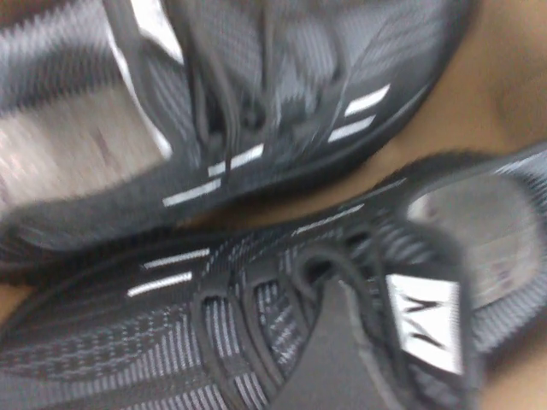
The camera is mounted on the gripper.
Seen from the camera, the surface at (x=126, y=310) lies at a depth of 190 mm.
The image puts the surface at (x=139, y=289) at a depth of 195 mm.
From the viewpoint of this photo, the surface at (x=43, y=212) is 184 mm away.
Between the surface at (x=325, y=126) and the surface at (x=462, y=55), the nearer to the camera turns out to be the surface at (x=325, y=126).
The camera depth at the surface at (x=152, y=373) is 179 mm.
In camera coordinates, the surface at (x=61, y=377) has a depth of 184 mm.
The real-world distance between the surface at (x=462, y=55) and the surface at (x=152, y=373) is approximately 242 mm.
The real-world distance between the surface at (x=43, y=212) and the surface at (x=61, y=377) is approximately 59 mm.
